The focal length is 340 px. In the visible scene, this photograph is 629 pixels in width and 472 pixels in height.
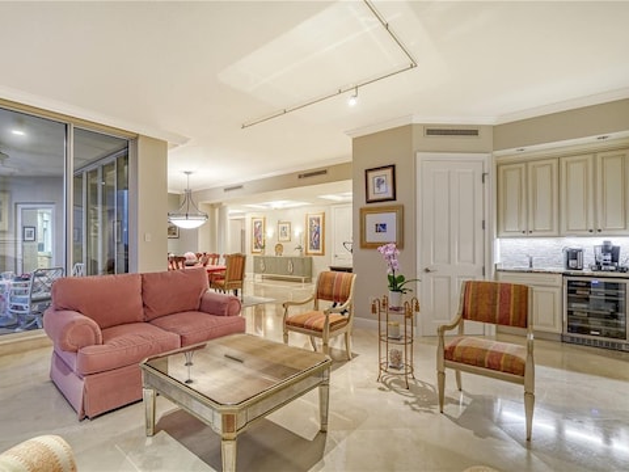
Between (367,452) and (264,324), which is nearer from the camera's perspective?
(367,452)

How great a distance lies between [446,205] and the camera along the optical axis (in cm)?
445

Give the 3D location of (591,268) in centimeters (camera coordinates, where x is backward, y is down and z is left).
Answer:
(-456, 39, -327)

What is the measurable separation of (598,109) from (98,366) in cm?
530

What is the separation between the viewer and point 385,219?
462 centimetres

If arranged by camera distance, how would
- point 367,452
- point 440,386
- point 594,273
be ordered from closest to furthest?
point 367,452, point 440,386, point 594,273

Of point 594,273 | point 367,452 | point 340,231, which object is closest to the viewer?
point 367,452

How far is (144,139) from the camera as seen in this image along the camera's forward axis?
4.54 m

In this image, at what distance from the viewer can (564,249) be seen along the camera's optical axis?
187 inches

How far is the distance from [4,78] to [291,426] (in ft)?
12.9

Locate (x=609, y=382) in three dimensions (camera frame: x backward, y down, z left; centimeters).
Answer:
(-324, 124, -246)

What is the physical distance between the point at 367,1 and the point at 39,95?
335 centimetres

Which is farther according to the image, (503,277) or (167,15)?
(503,277)

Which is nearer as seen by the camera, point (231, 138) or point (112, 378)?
point (112, 378)

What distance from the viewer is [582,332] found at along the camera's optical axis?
14.2 ft

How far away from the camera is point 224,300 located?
3.23 meters

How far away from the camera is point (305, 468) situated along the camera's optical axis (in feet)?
5.97

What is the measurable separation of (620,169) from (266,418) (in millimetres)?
4658

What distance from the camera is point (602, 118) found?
13.2ft

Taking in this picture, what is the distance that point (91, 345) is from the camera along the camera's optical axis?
2.15m

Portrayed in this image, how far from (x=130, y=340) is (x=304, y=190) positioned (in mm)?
5265

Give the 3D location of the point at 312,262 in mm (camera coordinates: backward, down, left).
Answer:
(-10107, 789, 129)

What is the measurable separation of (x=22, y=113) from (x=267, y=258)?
7.77 m
